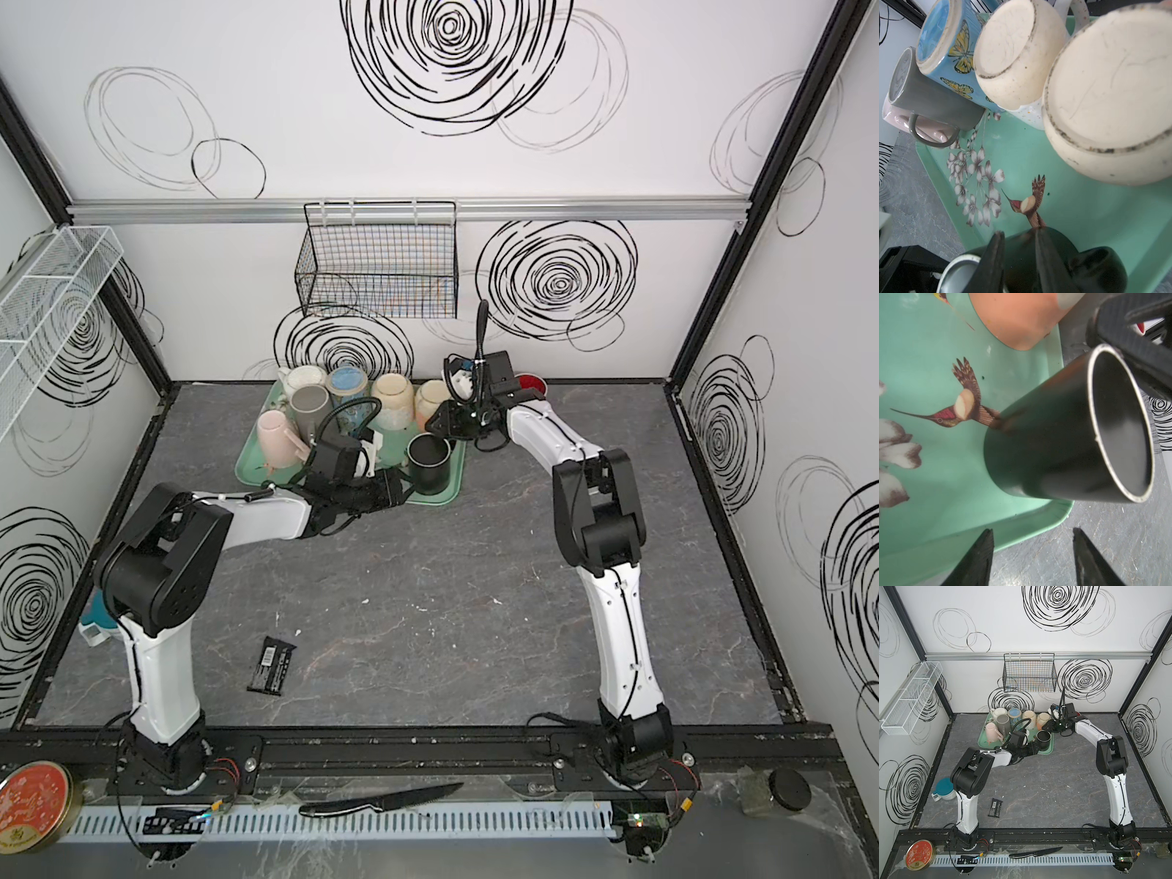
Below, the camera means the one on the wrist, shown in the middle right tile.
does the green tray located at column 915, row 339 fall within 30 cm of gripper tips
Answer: yes
